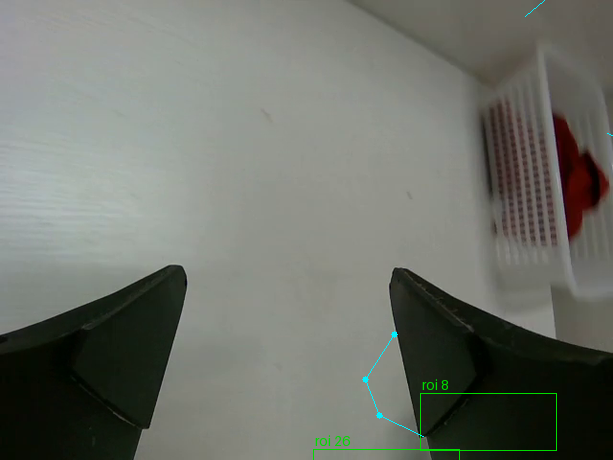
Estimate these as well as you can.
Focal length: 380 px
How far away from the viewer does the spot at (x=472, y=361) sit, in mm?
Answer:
78
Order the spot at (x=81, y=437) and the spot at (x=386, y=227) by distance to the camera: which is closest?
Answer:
spot at (x=81, y=437)
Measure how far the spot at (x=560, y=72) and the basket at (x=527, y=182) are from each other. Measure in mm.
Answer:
178
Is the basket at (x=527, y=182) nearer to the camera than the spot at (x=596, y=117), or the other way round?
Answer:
basket at (x=527, y=182)
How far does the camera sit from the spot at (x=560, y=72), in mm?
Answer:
545
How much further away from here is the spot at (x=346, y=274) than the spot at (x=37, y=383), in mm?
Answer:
309
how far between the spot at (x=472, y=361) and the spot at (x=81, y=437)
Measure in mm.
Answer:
87
